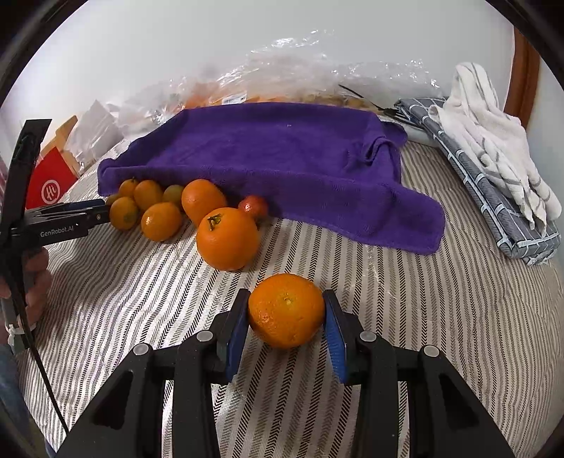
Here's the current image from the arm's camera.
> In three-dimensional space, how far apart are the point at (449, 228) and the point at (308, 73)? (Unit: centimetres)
Roughly 34.9 cm.
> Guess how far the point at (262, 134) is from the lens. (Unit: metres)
That's 0.276 m.
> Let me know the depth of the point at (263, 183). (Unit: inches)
Approximately 6.2 in.
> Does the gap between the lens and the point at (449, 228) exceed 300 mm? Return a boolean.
False
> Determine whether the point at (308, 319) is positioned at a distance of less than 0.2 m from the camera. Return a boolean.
True
